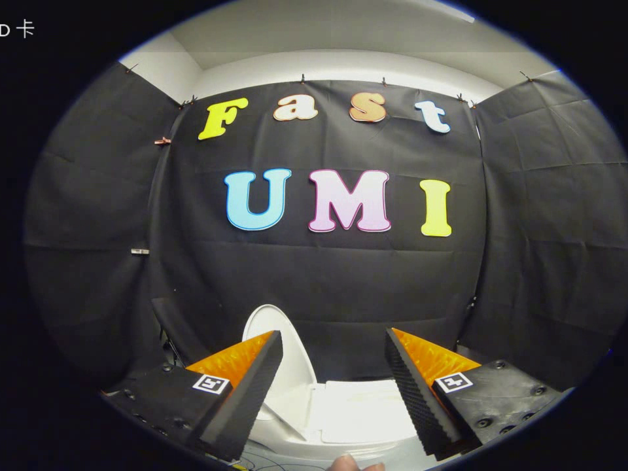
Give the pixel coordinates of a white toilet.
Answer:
[358,409]

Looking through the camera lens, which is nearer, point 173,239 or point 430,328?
point 430,328

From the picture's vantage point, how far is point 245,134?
99.0 centimetres

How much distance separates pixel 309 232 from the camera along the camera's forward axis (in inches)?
36.98

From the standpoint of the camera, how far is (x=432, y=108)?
93.7 cm

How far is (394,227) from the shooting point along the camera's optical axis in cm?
92.1

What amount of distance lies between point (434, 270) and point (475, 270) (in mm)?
285

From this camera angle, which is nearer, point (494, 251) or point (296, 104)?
point (494, 251)

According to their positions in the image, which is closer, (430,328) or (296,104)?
(430,328)

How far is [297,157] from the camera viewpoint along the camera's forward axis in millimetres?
963

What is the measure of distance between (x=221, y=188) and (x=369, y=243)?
0.773 metres

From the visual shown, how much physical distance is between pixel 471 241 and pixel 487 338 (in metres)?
0.653

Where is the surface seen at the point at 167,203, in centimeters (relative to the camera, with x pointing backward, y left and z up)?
(-99.4, 82.8, 21.1)

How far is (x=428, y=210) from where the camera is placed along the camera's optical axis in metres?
0.918

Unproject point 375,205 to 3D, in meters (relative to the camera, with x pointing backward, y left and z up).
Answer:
(-0.932, -0.276, 0.157)

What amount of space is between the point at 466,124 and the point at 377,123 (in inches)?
24.83

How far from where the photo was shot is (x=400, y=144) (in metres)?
0.945

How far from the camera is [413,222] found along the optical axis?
0.918 m
